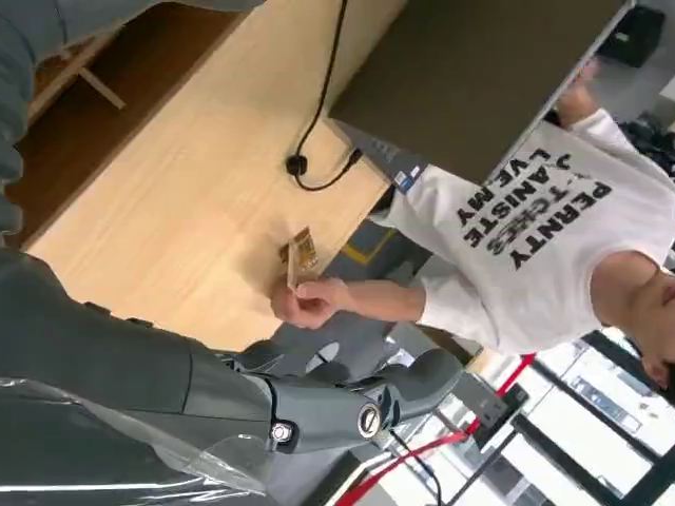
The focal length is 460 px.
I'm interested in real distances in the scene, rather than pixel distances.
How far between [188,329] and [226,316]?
0.052 meters

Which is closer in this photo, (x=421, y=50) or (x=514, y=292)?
(x=421, y=50)

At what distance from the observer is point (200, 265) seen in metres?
0.478

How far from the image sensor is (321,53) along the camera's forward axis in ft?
1.351

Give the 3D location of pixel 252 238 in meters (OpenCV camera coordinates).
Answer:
(-0.095, -0.016, 0.509)

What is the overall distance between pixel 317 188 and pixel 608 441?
138.23 inches

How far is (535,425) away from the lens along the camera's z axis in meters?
3.340

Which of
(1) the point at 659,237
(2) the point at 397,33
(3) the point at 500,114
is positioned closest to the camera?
(3) the point at 500,114

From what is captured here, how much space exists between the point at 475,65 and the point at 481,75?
1.4 centimetres

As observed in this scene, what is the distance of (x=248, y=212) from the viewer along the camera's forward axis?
0.477 meters

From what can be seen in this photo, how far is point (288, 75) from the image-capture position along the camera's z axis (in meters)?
0.404

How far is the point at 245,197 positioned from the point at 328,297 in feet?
0.617

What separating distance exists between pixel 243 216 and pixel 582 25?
0.332 metres

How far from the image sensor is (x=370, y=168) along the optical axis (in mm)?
578

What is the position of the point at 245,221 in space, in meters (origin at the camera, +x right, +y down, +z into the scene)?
(-0.098, -0.033, 0.482)

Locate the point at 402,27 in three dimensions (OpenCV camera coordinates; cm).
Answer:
(6.0, -21.0, 42.7)

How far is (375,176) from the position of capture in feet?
1.962

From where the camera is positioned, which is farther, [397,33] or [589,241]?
[589,241]

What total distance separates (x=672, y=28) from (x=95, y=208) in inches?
79.08

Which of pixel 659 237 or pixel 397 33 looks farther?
pixel 659 237

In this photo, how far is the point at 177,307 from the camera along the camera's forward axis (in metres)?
0.491

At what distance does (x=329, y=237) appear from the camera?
61.2cm

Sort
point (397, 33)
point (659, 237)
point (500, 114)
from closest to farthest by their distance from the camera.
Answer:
point (500, 114) < point (397, 33) < point (659, 237)
